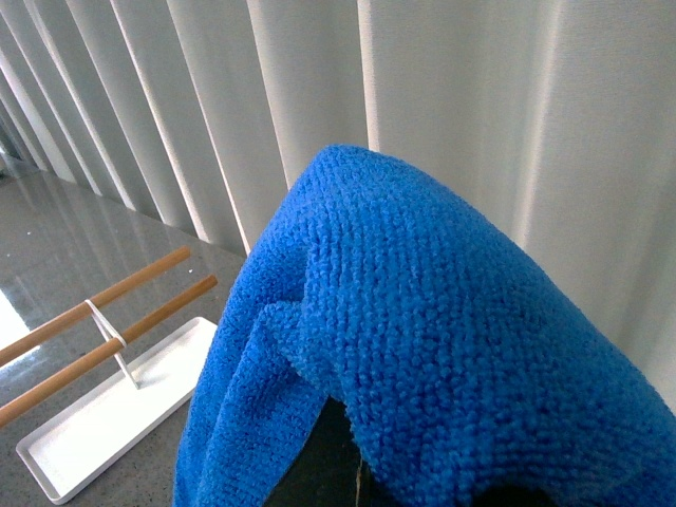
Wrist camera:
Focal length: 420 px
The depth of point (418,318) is 64 mm.
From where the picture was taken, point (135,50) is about 592 mm away.
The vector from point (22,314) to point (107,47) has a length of 462 mm.
